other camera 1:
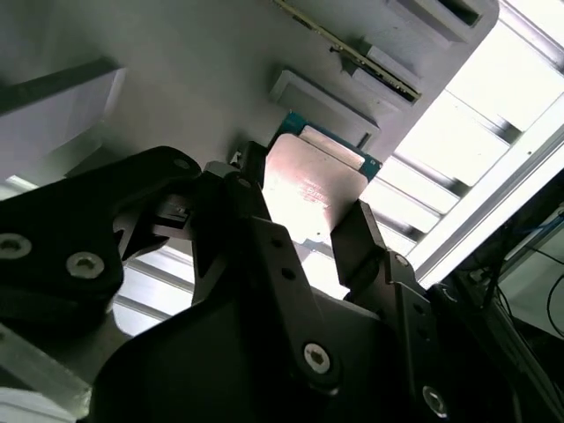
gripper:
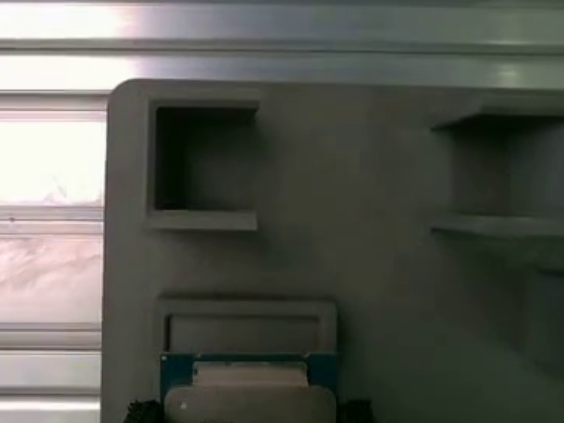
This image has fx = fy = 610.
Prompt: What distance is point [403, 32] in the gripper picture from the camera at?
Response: Maybe 0.216 m.

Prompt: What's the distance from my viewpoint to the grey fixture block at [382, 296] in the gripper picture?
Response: Around 0.211 m.

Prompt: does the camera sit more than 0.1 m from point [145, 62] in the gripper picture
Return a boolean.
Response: true

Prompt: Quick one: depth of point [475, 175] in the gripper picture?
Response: About 0.213 m.

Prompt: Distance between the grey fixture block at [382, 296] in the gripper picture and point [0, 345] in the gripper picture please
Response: Approximately 0.132 m.

